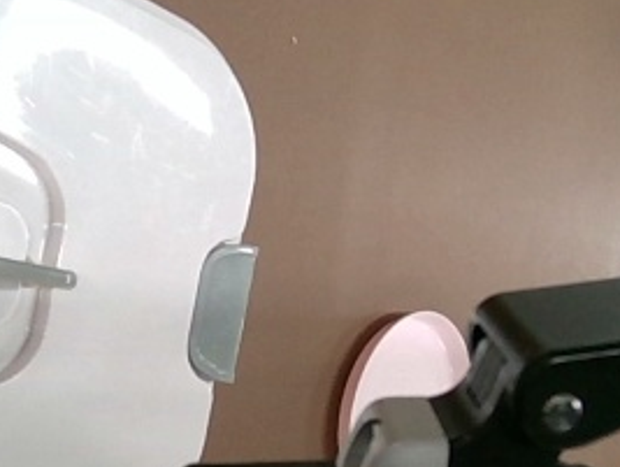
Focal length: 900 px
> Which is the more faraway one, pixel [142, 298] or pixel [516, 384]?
pixel [142, 298]
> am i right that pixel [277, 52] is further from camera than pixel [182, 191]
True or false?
true
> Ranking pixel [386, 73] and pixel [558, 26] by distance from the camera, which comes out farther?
pixel [558, 26]
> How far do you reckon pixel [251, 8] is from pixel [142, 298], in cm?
30.0 cm
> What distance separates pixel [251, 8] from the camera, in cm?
62.0 cm
